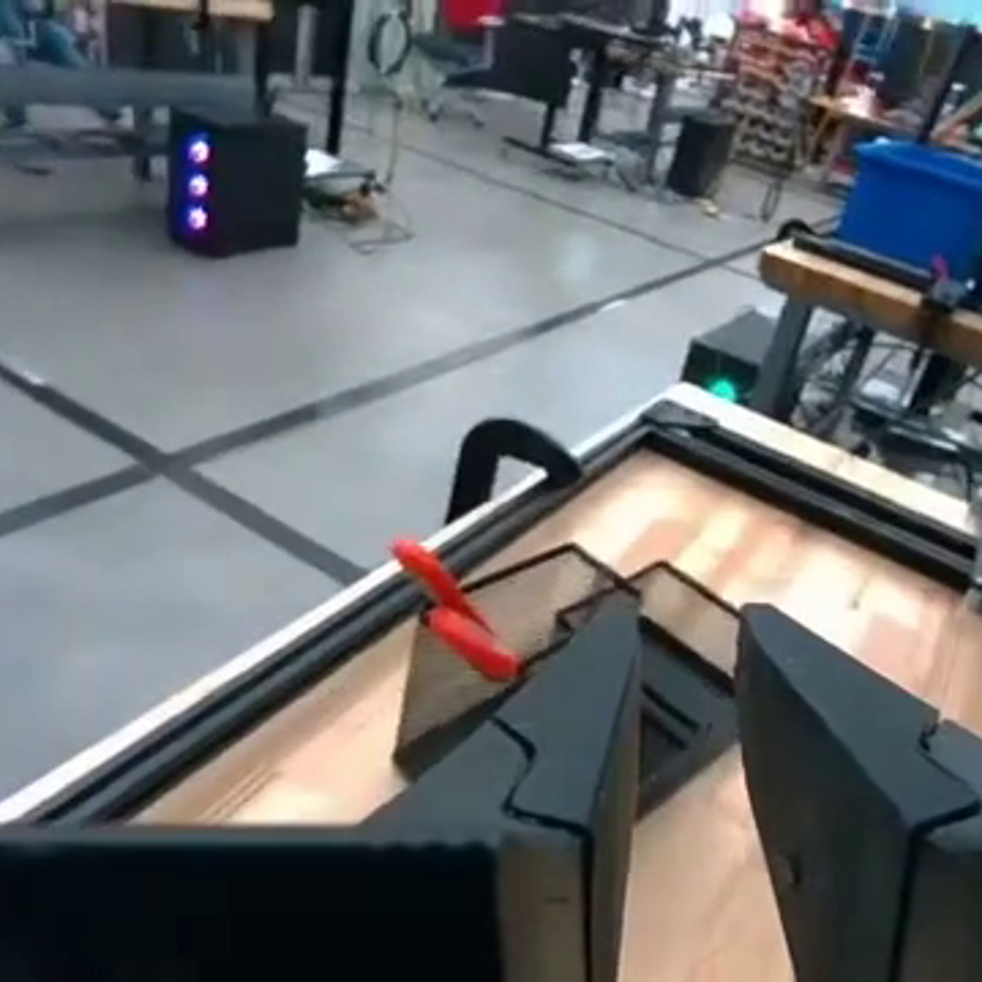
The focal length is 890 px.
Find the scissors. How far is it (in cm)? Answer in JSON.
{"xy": [459, 626], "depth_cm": 33.3}
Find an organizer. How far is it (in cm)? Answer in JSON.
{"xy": [538, 598], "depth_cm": 45.3}
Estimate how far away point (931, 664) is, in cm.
62.8
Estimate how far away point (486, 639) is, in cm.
33.8
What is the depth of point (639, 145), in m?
6.170
